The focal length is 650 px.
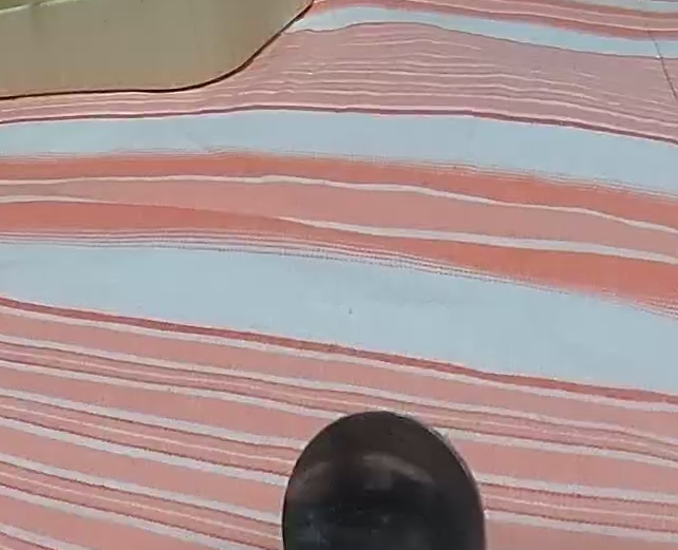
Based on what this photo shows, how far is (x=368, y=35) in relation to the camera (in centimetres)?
28.4

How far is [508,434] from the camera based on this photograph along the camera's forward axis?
12.8cm

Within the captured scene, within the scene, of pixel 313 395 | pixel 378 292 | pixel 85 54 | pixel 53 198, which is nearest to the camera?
pixel 313 395

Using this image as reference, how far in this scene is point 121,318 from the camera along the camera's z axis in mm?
165

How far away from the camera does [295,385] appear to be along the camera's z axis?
0.470 ft

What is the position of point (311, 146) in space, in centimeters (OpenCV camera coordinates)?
(-1.0, -4.4, 21.6)

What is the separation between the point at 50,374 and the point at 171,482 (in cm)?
5.1

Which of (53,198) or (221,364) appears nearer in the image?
(221,364)

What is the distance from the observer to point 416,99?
0.767 ft

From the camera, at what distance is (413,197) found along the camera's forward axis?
0.190 metres

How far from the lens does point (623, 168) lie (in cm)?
19.3

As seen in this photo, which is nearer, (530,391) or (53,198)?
(530,391)

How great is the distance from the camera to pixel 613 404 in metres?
0.130

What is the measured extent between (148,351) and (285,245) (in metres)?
0.048

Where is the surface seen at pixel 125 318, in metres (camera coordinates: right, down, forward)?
(-0.057, 0.010, 0.165)

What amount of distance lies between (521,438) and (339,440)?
0.147 feet

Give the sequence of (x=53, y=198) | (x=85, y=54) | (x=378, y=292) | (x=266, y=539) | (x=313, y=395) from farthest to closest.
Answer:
(x=85, y=54)
(x=53, y=198)
(x=378, y=292)
(x=313, y=395)
(x=266, y=539)

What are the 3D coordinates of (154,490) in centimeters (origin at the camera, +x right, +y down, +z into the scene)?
(-4.0, 4.3, 12.7)

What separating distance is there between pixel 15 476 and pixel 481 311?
0.118m

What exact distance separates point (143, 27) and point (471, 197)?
159 millimetres

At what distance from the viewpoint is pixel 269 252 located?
0.581 ft

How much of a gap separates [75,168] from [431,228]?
5.39 inches

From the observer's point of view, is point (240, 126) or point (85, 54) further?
point (85, 54)
